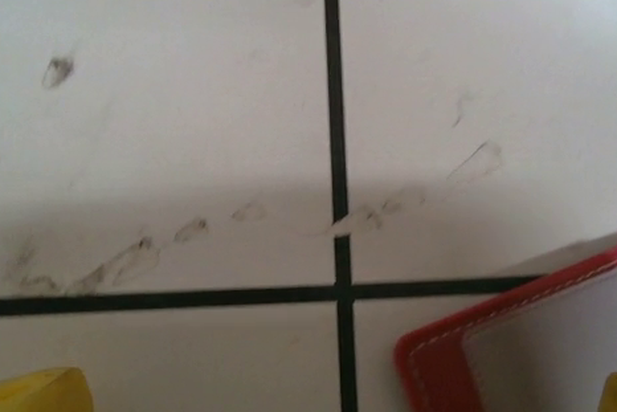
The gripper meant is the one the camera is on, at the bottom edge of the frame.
How far in front of the end effector tip, along its axis, is the wallet seen at column 503, row 378?
A. 0.2 inches
B. 0.4 inches
C. 0.8 inches
Answer: C
how much to nudge the hand left or right for the wallet seen at column 503, row 378
A. left 1.4 inches
B. right 1.4 inches
Answer: B
